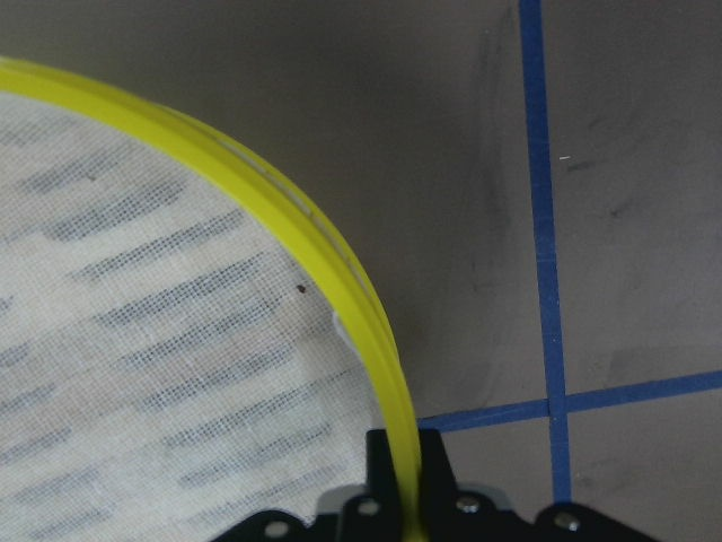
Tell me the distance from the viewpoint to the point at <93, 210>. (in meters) 0.136 meters.
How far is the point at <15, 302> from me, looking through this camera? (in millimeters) 142 millimeters.
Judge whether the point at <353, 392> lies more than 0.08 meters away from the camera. Yes.
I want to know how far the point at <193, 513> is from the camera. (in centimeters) 16.0 centimeters.
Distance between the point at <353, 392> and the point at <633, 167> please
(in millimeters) 184 millimeters.
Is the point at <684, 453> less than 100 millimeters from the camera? No.
